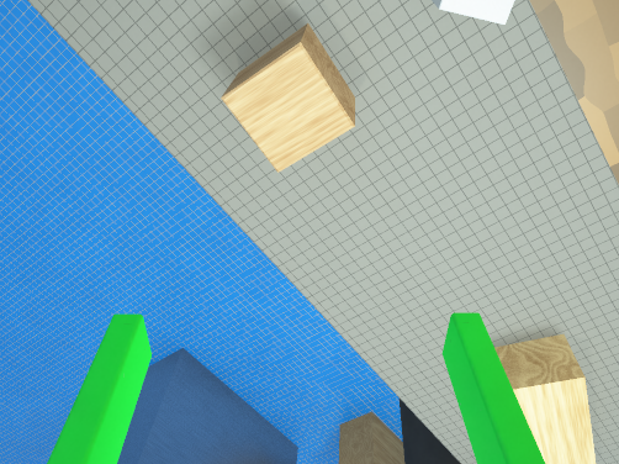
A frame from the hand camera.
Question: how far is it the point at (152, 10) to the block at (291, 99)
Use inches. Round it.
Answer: 4

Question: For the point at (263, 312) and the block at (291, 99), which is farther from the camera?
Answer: point at (263, 312)

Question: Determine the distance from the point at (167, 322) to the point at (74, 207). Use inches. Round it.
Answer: 15

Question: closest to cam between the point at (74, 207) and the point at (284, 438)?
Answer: point at (74, 207)

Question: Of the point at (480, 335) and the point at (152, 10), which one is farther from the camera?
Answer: point at (152, 10)

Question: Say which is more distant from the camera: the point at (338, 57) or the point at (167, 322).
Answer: point at (167, 322)

